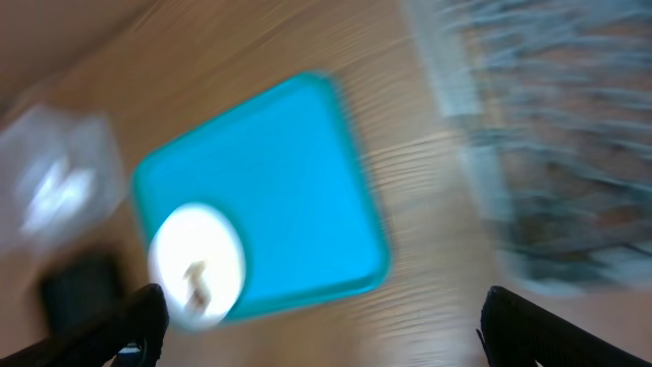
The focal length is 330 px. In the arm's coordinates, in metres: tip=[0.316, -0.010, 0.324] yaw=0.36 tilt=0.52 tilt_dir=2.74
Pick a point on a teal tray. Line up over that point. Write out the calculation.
Teal tray: at (266, 163)
Spot straight below the gripper: (429, 191)
Error right in the image ≈ -0.233 m
Error up in the image ≈ 0.031 m
Image right, in the arm's axes = (cos(yaw), sin(yaw)) = (cos(0.36), sin(0.36)) = (0.936, 0.352)
Image up, in the arm's axes = (-sin(yaw), cos(yaw)) = (-0.352, 0.936)
Move = error right · image right + error up · image up = -0.233 · (0.936, 0.352) + 0.031 · (-0.352, 0.936) = (-0.229, -0.053) m
New position = tip + move = (0.316, -0.010) + (-0.229, -0.053) = (0.087, -0.063) m
Length of the move = √((-0.229)² + (-0.053)²) = 0.235 m
Lined up before moving (within 0.02 m)? 0.235 ≥ 0.02, so no
